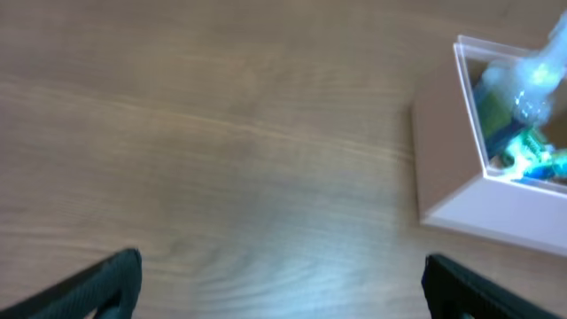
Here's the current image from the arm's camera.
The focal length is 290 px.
Operator: relative position of the bottle at x=516, y=85 wrt fingertips in gripper coords
[centimeters] Round it. Number only. Positive means right and down and forward.
Robot: (23, -2, 21)
